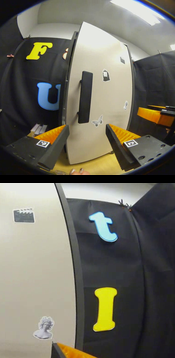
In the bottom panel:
pixel (0, 262) camera depth:
260 mm
pixel (120, 311) camera depth:
945 mm
pixel (102, 209) camera depth:
1129 mm
pixel (137, 237) camera depth:
1143 mm
pixel (81, 196) camera depth:
1168 mm
pixel (118, 245) camera depth:
1061 mm
depth reading for pixel (10, 195):
314 mm
